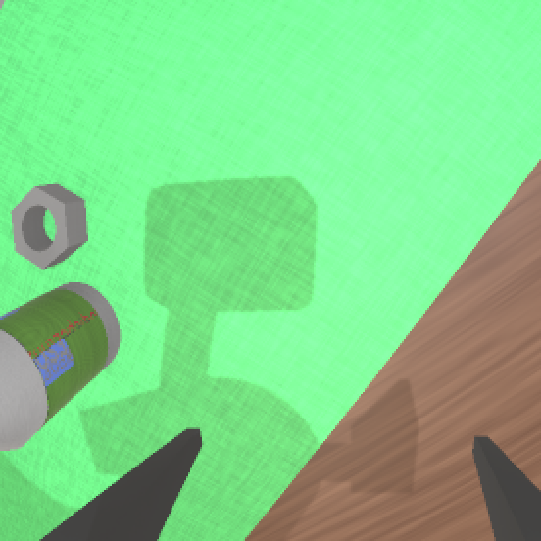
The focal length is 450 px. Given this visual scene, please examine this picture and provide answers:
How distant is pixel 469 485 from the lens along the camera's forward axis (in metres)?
0.23

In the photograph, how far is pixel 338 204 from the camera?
0.21m

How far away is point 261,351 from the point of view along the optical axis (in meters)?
0.24

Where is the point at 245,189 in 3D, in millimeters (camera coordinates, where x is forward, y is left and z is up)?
(221, 12, 40)

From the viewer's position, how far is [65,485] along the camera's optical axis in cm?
29.1

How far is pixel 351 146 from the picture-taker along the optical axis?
0.678 ft

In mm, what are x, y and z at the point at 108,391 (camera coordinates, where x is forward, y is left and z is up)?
(262, 102, -70)

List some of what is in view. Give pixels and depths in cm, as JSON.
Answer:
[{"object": "nut", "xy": [34, 226], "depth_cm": 23.7}, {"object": "bottle", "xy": [14, 375], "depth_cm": 16.4}]

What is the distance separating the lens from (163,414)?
0.26 meters

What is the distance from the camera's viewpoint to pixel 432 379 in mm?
224

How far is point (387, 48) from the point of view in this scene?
194 millimetres
